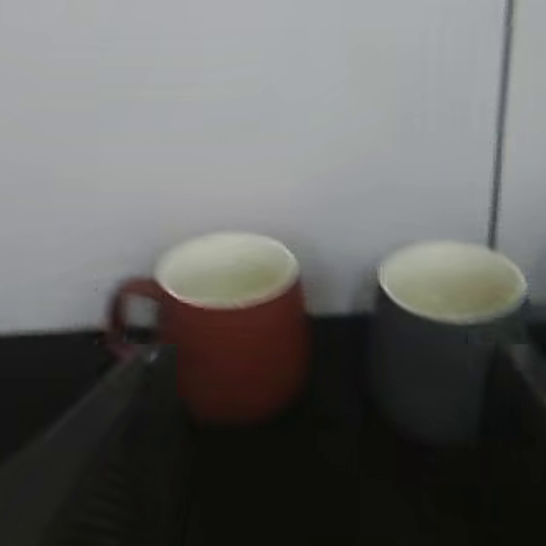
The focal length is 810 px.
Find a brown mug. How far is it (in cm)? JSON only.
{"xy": [212, 318], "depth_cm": 43.1}
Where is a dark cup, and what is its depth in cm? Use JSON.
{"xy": [450, 301], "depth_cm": 47.9}
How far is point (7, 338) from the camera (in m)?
0.54
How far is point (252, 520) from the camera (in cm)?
39.1
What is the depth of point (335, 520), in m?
0.39
